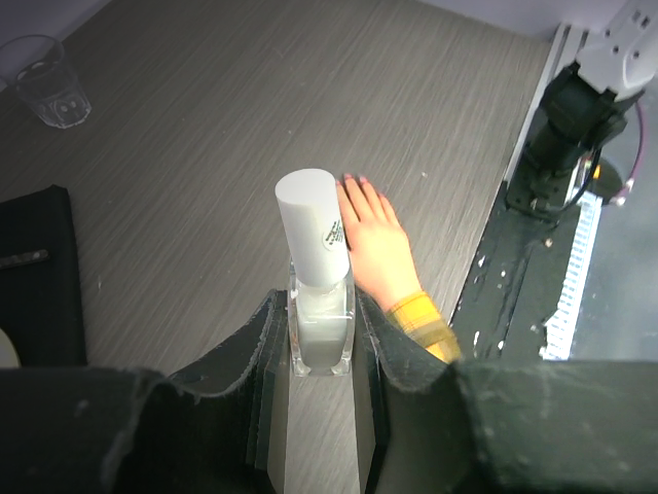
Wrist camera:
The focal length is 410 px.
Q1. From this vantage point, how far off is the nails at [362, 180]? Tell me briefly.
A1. Roughly 51.3 cm.

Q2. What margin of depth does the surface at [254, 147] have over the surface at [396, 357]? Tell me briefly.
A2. The surface at [254, 147] is farther by 46.2 cm.

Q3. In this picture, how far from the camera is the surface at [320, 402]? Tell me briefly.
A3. Estimated at 40.5 cm.

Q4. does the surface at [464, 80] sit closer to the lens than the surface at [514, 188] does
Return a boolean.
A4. false

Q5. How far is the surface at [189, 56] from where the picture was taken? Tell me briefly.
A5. 62.0 cm from the camera.

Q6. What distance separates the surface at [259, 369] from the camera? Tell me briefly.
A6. I'd say 8.1 cm.

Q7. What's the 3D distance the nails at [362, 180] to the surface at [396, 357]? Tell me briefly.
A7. Approximately 44.4 cm.

